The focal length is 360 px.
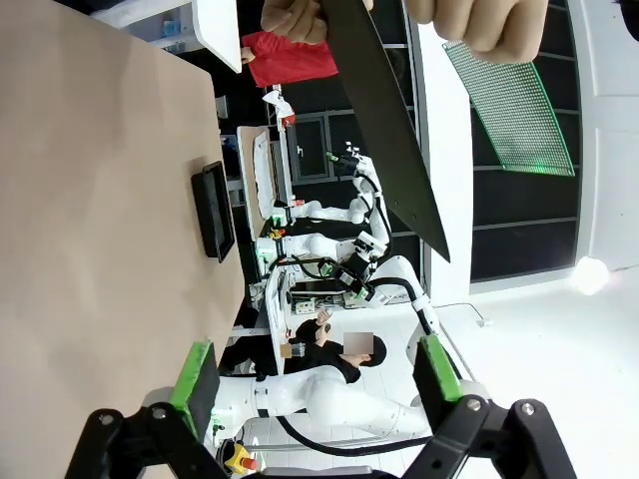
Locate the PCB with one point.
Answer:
(508, 105)

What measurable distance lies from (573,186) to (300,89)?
4451 millimetres

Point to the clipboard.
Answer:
(383,120)

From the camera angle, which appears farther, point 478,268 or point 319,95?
point 478,268

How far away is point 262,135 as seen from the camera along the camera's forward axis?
2369 millimetres

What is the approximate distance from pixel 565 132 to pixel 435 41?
2493 mm

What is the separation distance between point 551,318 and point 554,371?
45.06 inches

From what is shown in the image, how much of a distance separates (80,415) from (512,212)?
18.353ft

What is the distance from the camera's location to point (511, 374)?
3.41 metres

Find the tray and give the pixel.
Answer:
(214, 210)

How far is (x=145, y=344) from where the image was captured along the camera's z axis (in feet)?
1.30

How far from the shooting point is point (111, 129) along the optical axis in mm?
356

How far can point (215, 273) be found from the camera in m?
0.72

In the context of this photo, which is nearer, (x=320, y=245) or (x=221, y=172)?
(x=221, y=172)

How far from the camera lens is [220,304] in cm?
73.2

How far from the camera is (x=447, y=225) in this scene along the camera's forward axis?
473.1 centimetres

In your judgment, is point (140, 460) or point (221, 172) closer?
point (140, 460)

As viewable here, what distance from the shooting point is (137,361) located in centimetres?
36.8

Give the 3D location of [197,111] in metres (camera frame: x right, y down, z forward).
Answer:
(-0.251, -0.275, 0.683)

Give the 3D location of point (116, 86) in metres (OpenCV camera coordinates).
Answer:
(-0.247, -0.193, 0.363)
